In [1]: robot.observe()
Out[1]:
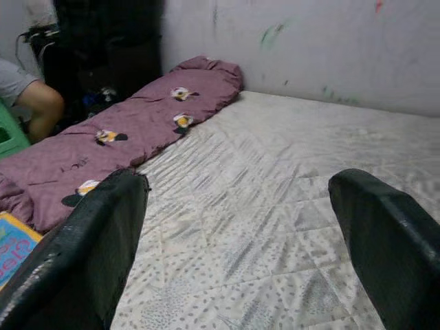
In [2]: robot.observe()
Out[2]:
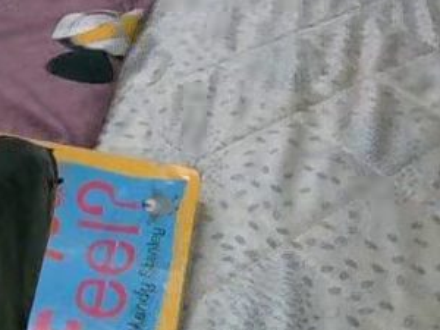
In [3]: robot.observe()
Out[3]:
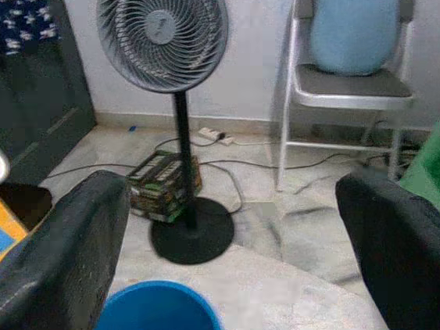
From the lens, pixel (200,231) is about one thousand twenty millimetres away.
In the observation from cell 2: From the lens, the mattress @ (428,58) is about five hundred sixty-one millimetres away.
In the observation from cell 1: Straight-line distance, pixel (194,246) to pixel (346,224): five hundred thirty-one millimetres.
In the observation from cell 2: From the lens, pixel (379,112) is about four hundred ninety-three millimetres away.
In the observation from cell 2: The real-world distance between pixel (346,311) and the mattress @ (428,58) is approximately three hundred six millimetres.
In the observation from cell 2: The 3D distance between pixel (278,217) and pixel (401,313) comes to ninety-five millimetres.
